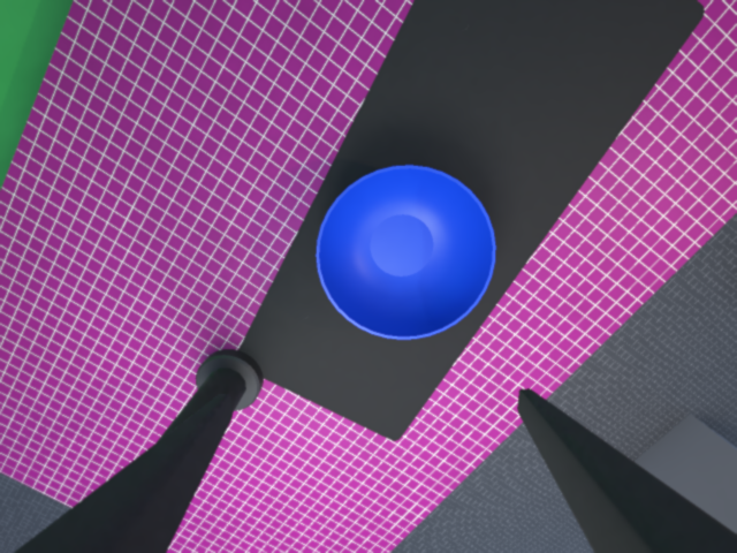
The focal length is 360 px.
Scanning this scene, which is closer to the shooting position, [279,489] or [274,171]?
[274,171]

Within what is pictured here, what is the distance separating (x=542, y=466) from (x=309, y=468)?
1.34 metres

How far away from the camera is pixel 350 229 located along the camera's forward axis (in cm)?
43.5

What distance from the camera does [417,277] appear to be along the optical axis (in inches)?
18.23

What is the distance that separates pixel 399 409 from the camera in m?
0.53

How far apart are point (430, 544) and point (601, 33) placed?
194.9 centimetres

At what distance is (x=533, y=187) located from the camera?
43.2 cm

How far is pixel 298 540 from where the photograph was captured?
61.0 centimetres

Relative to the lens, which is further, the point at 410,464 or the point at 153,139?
the point at 410,464

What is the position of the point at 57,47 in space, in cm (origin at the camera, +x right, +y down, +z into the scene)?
(-34.7, -25.4, 40.3)

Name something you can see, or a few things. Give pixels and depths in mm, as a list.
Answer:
- bowl (405, 252): 456 mm

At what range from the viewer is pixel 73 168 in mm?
441

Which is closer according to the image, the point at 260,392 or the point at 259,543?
the point at 260,392

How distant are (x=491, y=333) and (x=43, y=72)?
689 mm

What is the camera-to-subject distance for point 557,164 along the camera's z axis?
0.42 meters

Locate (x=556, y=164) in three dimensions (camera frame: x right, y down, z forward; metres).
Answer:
(0.220, -0.131, 0.424)

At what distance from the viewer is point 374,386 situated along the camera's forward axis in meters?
0.52

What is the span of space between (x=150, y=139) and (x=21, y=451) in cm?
54.3
